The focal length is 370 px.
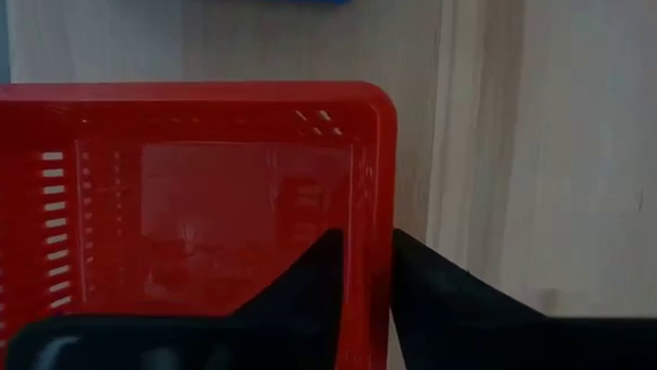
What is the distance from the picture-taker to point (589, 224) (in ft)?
0.87

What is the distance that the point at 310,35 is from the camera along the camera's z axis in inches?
11.21

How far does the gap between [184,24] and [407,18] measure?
180 millimetres

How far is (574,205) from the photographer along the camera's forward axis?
265 millimetres

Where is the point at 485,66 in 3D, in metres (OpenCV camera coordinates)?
(0.115, -0.087, 0.265)

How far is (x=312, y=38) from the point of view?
0.28m

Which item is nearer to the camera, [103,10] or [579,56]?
[579,56]

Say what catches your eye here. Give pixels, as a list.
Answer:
- red plastic mesh basket [176,203]

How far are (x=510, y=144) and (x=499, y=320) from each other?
0.24 meters

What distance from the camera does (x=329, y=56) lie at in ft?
0.93

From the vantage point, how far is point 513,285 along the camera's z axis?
27.9cm

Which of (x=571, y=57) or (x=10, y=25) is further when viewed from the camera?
(x=10, y=25)

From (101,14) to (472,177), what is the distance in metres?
0.33

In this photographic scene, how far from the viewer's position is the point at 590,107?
25.6 cm

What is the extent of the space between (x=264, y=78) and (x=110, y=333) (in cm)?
28.0

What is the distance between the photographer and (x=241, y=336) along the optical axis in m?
0.04

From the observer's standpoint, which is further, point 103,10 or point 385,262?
point 103,10

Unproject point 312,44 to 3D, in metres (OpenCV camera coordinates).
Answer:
(-0.012, -0.109, 0.285)
